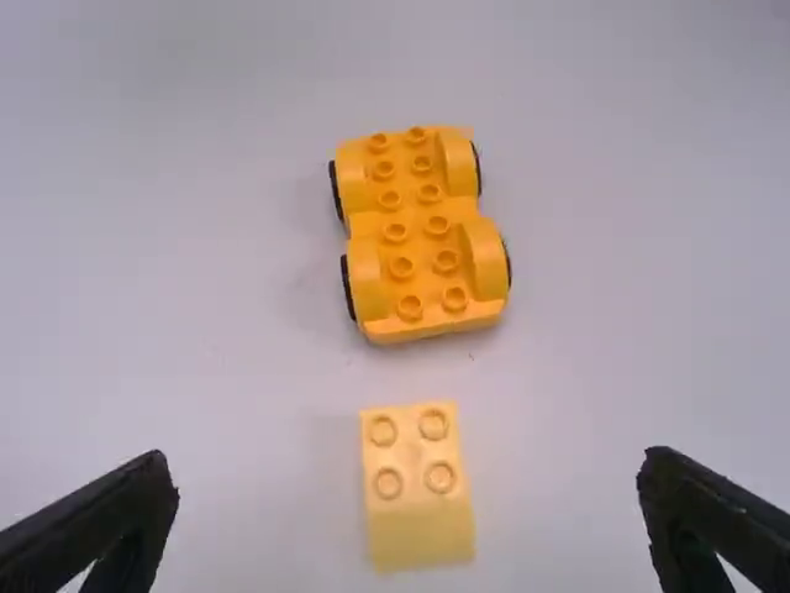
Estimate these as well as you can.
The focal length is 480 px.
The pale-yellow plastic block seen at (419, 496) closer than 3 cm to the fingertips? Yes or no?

No.

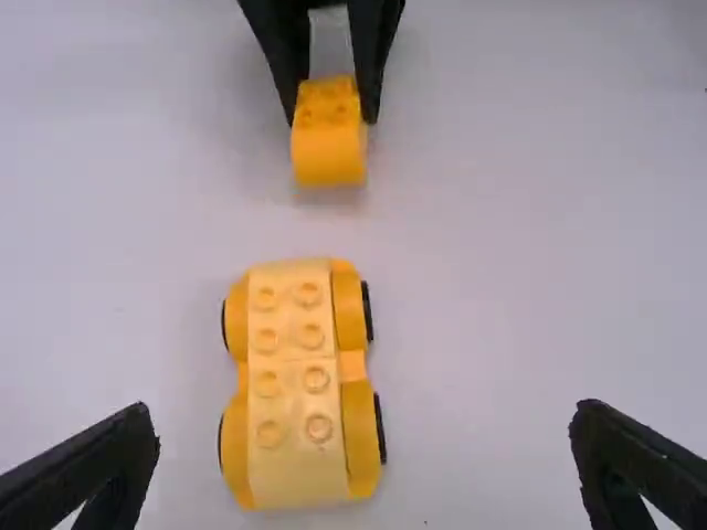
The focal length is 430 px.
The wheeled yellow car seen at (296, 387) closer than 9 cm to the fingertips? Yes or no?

Yes.

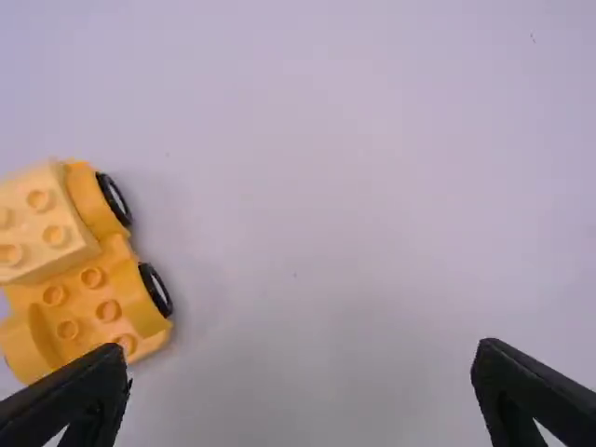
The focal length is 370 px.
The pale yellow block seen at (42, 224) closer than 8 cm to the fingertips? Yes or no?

No.

